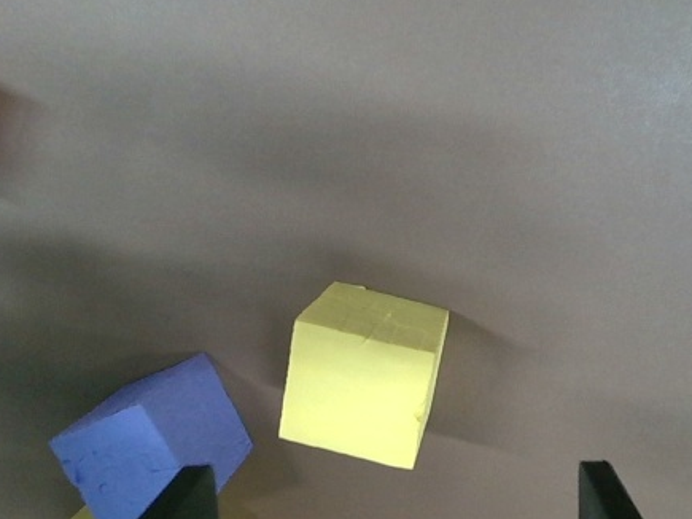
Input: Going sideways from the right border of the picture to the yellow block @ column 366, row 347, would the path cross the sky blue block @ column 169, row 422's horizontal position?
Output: no
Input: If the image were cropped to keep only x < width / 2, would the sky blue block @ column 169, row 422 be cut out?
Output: no
